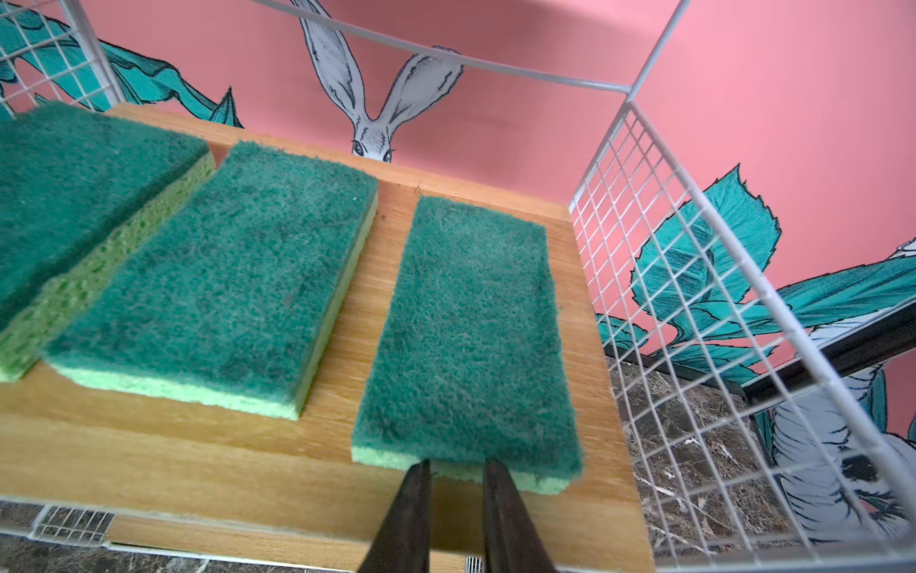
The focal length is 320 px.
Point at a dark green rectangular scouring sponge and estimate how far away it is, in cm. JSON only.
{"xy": [208, 325], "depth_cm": 10.3}
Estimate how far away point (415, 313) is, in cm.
12.3
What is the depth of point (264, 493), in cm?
9.7
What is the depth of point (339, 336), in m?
0.131
